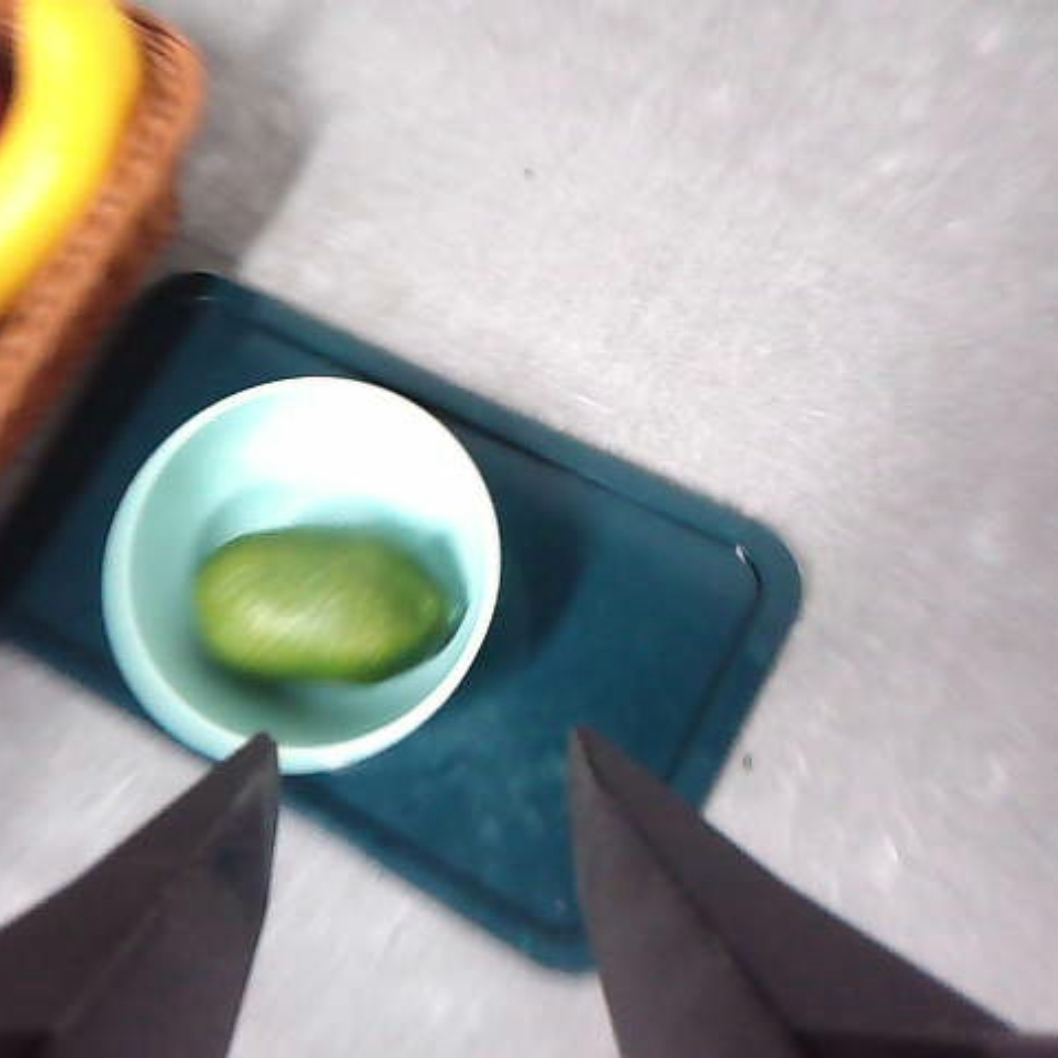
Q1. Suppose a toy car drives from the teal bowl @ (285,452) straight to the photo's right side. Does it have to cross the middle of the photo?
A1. yes

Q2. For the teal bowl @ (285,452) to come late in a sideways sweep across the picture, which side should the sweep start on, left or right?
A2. right

